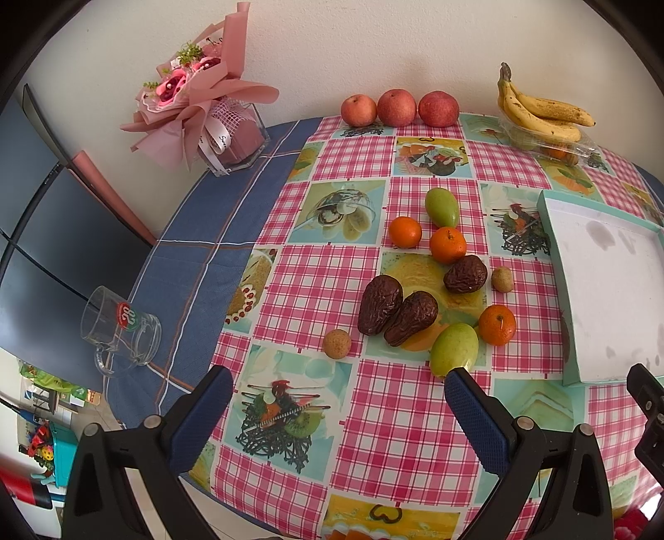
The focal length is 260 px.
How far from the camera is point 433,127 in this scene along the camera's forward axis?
0.378 m

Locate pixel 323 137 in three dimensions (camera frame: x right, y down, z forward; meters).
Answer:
(-0.024, -0.297, 0.425)

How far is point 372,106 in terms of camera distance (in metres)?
0.384

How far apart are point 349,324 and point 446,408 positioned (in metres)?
0.122

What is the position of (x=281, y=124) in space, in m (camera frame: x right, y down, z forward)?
(-0.138, -0.419, 0.527)

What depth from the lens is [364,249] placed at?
283 mm

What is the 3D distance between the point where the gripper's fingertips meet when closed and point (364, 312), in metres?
0.099

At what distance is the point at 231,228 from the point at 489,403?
0.395m

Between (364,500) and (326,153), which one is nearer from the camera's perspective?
(364,500)

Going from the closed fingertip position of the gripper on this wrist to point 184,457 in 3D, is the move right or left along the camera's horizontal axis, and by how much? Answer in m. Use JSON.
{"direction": "left", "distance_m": 0.049}

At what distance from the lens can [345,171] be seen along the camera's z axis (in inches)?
14.08

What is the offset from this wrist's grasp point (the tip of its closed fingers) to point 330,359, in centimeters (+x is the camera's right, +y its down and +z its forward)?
(-0.5, 2.9, 10.6)

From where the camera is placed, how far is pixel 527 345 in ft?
0.615

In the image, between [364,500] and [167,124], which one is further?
[167,124]

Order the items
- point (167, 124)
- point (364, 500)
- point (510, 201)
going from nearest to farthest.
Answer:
point (364, 500)
point (510, 201)
point (167, 124)

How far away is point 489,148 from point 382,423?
16.73 inches

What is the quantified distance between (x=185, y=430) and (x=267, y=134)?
58.6 centimetres

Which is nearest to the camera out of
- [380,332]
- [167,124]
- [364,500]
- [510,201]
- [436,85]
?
[364,500]

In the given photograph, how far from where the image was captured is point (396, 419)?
0.633 feet

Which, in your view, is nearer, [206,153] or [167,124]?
[167,124]

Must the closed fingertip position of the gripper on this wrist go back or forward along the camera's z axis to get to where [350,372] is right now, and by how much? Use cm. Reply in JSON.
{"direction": "forward", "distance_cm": 9.5}

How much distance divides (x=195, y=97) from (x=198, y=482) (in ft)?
1.670

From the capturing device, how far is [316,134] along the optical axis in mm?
449

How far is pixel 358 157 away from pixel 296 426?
0.379 meters

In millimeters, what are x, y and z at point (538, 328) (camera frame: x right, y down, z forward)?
(198, 35, 190)

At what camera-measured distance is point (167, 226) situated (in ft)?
1.478

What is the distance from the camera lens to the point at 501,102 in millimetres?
270
